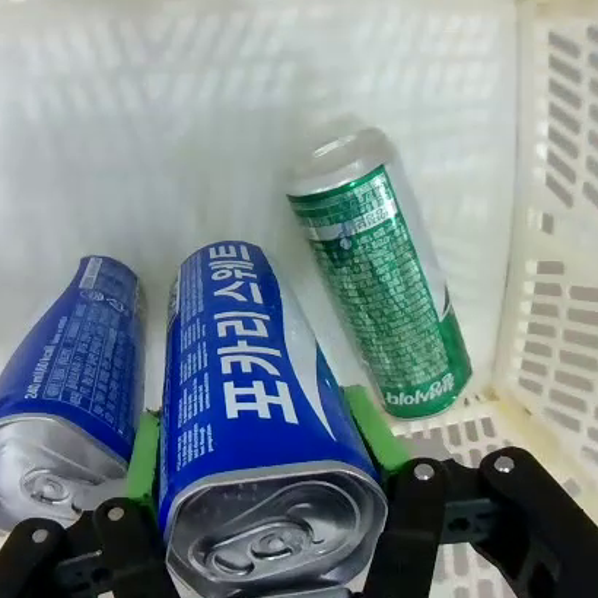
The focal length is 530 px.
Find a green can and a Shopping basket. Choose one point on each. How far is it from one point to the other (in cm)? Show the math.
Green can: at (378, 280), depth ≈ 21.6 cm
Shopping basket: at (584, 267), depth ≈ 21.0 cm
Difference across the image ≈ 10.3 cm
Depth difference = 21.6 − 21.0 = 0.6 cm
Distance = √(difference across the image² + depth difference²) = √(10.3² + 0.6²) = 10.3 cm
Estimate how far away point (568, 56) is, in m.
0.198
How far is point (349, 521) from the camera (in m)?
0.096
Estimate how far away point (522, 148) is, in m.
0.244
